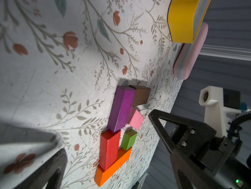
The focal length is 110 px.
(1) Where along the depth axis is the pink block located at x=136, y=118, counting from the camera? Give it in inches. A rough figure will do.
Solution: 7 in
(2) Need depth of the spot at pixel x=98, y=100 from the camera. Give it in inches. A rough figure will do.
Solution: 5 in
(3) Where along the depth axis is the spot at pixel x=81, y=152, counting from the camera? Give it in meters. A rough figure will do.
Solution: 0.12 m
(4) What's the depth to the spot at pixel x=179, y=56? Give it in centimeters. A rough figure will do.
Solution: 33 cm
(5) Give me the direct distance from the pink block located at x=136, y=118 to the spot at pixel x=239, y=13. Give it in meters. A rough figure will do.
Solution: 0.53 m
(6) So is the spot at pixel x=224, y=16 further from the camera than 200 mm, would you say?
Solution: yes
